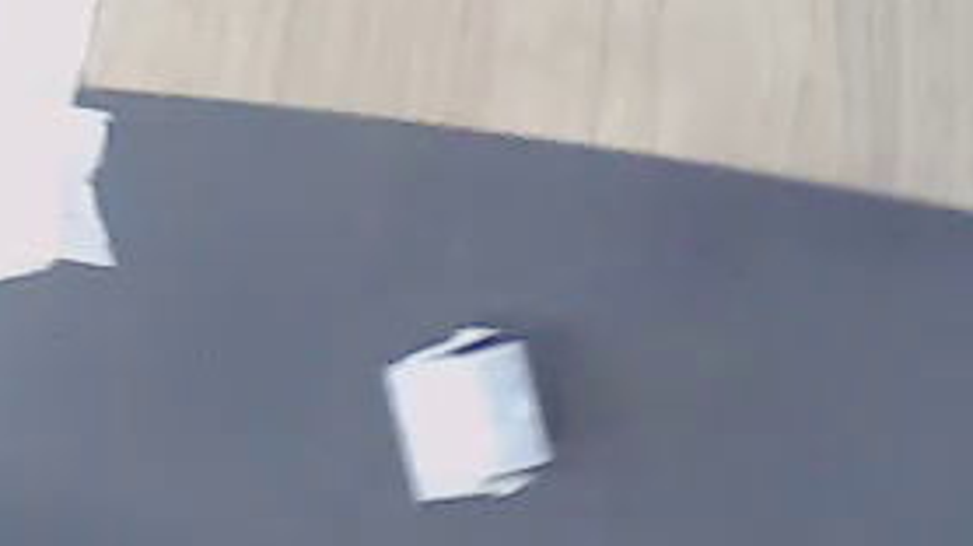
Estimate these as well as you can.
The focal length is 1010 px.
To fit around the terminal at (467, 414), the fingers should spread 2.6 centimeters.
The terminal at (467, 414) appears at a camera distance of 17.4 centimeters.
